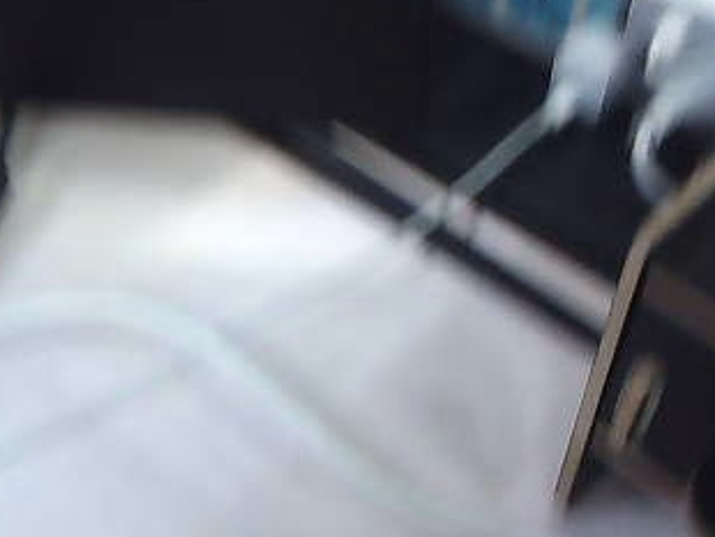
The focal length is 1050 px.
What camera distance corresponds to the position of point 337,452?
354mm

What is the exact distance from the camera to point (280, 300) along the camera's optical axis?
15.77 inches

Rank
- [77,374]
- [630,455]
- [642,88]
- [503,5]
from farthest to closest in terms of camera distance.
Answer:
[503,5] > [642,88] > [77,374] > [630,455]

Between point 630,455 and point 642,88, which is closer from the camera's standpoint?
point 630,455

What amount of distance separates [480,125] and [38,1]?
200 mm

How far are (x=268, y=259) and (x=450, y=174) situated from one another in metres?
0.089

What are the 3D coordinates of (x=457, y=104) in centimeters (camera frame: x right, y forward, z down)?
(4.6, 48.1, -7.5)

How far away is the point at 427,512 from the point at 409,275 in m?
0.105

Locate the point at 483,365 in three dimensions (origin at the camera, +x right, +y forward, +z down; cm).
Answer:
(4.5, 38.3, 3.5)

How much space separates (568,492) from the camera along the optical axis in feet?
1.090

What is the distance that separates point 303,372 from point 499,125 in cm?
16.1

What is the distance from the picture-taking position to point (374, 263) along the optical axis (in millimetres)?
416

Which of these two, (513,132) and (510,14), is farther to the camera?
(510,14)

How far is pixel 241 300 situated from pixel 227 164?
3.17 inches

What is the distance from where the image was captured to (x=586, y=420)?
0.306 meters

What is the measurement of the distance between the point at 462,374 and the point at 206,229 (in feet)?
0.400

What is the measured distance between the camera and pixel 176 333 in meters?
0.387

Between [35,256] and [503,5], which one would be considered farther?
[503,5]

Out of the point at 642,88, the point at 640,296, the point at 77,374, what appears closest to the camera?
the point at 640,296

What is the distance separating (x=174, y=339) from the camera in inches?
15.15

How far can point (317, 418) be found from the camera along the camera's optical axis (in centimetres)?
36.4

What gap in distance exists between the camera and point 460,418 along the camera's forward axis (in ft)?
1.203

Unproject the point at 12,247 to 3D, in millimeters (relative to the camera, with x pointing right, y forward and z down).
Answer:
(-139, 415, -8)
